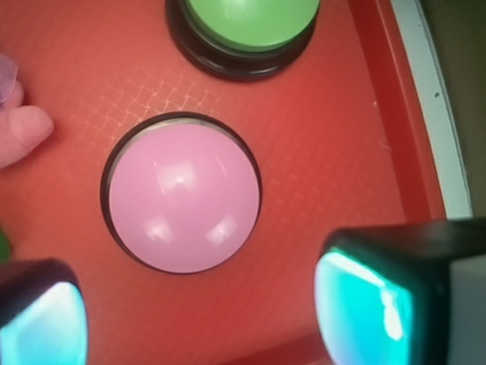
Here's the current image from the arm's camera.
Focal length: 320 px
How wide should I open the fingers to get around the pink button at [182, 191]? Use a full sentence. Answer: To fit around the pink button at [182, 191], the fingers should spread 7.3 cm.
